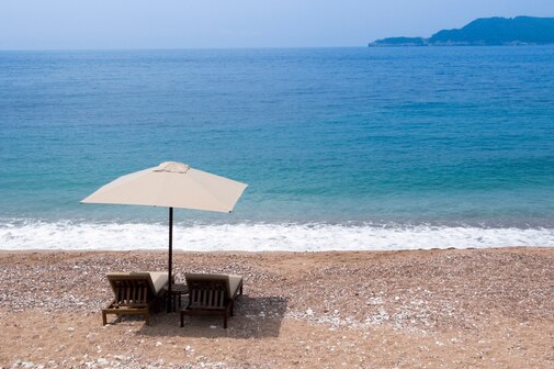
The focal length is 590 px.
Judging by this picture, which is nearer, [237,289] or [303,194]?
[237,289]

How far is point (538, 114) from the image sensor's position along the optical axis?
44008 millimetres

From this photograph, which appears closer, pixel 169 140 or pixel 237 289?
pixel 237 289

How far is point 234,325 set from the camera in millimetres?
10115

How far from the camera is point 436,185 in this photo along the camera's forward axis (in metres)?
23.9

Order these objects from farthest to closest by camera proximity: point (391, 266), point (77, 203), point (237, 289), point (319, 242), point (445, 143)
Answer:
1. point (445, 143)
2. point (77, 203)
3. point (319, 242)
4. point (391, 266)
5. point (237, 289)

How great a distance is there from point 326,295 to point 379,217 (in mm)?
8737

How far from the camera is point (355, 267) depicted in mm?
13462

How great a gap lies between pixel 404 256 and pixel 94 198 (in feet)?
26.9

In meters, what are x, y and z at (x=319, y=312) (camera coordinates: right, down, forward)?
(0.76, 2.28, 10.64)

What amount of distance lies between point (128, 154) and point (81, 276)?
1880 cm

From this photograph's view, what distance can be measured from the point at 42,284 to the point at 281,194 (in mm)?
11643

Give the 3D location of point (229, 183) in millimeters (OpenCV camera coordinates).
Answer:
(-848, -10, 10665)

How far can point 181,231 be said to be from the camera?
18.6 metres

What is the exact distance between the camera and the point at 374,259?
14.7 meters

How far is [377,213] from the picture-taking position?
66.6 ft

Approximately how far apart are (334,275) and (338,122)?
2906cm

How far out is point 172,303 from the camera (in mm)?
11064

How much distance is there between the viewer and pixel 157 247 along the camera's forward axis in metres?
17.1

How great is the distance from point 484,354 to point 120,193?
6.15m

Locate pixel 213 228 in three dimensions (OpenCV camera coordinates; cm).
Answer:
(-201, 140, 1879)

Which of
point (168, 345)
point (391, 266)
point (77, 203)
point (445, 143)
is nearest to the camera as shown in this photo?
point (168, 345)
